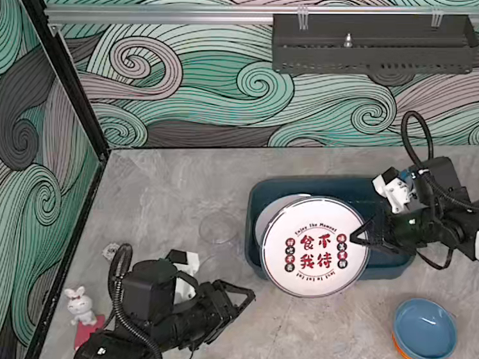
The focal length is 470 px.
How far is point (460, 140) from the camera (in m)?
1.280
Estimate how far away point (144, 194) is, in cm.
115.1
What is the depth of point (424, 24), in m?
0.982
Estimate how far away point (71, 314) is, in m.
0.874
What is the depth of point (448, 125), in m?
1.248
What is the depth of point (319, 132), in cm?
125.2
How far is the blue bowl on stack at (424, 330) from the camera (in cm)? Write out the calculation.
Physical size: about 12.0 cm
Endpoints: (393, 314), (455, 345)
Size in the image = sqrt((455 - 393)^2 + (345 - 314)^2) = 69 px
Depth = focal length * physical size / size in the image = 470 * 12.0 / 69 = 81.7 cm
